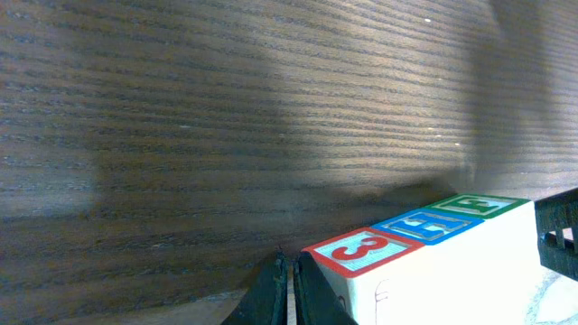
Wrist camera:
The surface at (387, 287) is 28 mm above the work surface.
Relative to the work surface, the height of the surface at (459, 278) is 28 mm.
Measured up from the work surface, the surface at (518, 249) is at 28 mm.
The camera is 90 mm above the work surface.
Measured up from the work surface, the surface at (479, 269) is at 28 mm.
